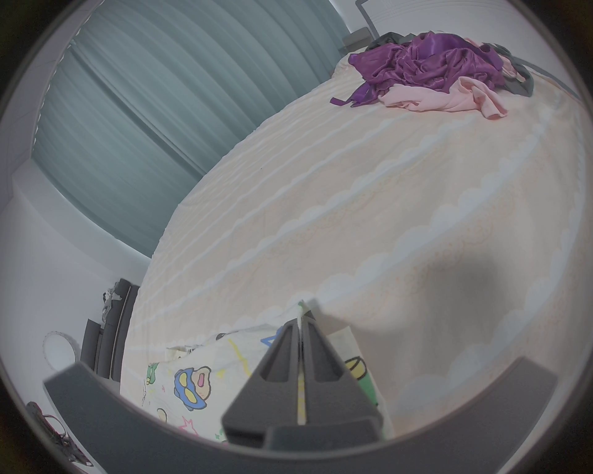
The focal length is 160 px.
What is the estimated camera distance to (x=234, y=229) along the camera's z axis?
0.780 ft

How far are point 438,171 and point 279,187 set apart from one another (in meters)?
0.192

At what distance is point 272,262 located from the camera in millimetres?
151

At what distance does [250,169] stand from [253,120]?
1041mm

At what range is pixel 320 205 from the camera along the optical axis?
15.6 cm

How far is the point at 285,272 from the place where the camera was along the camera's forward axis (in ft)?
0.445

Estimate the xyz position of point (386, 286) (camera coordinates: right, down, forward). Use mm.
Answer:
(54, 29, 86)

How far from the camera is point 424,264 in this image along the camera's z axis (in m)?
0.079

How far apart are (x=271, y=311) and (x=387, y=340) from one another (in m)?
0.087

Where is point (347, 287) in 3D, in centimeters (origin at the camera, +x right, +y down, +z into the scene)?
(3.4, 3.2, 9.9)

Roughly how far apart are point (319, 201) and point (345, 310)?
108 millimetres

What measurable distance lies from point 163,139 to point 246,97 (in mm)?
760

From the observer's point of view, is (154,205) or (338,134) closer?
(338,134)

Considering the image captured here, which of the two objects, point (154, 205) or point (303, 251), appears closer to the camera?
point (303, 251)

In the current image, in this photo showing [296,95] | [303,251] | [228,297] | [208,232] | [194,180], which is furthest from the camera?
[194,180]

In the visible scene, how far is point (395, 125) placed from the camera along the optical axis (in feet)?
0.527

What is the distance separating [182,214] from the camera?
69.8 centimetres

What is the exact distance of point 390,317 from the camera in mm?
76

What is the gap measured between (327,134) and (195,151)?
53.77 inches

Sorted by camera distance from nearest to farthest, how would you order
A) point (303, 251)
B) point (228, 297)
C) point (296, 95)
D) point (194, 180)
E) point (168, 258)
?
point (303, 251) < point (228, 297) < point (168, 258) < point (296, 95) < point (194, 180)

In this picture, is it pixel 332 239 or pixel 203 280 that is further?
pixel 203 280

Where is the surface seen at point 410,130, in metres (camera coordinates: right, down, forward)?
(0.134, -0.126, 0.140)

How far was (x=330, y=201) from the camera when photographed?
0.152m
